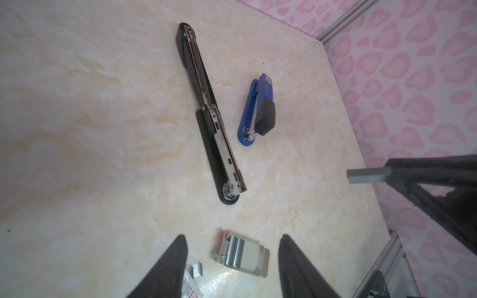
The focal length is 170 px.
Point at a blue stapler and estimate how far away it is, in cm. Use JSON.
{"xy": [257, 122], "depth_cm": 27.9}
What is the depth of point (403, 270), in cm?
53.0
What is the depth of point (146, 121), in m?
0.234
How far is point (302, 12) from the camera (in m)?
0.559
